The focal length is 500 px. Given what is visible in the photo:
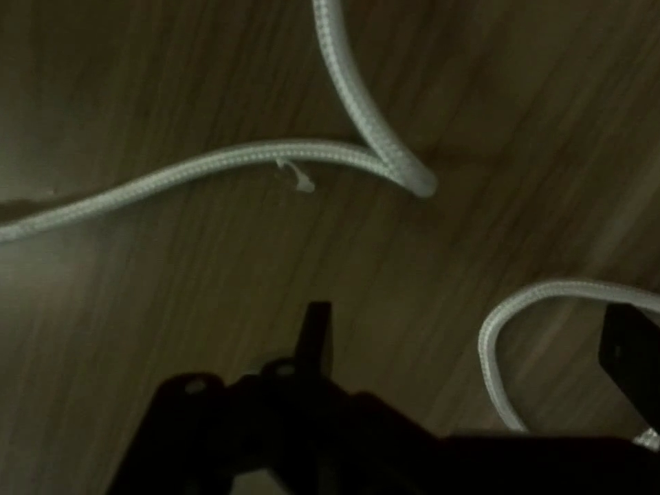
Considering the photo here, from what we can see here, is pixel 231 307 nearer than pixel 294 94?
No

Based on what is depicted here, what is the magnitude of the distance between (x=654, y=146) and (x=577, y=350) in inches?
3.18

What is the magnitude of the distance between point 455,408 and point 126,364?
13.0 centimetres

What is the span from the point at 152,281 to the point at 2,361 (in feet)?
0.227

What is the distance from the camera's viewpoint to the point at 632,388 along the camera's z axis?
135 millimetres

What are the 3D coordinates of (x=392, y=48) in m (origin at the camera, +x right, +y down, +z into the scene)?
(0.019, -0.062, 0.155)

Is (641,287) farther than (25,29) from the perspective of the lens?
Yes

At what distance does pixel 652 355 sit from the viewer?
0.125 metres

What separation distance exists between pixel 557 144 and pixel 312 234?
0.292 ft

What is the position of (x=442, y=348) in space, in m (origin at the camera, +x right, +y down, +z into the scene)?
(0.044, 0.039, 0.192)

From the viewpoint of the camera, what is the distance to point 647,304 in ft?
0.587

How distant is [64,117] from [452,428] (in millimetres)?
182

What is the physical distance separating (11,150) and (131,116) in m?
0.041

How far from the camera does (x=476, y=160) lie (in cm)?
16.6

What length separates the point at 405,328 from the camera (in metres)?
0.190

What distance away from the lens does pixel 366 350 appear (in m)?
0.194

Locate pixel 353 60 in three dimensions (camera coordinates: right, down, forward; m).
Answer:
(0.007, -0.057, 0.154)

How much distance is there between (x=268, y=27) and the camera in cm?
15.5

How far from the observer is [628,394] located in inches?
5.44

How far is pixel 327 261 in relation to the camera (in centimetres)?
18.2

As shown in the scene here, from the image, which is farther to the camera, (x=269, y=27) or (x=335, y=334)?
(x=335, y=334)
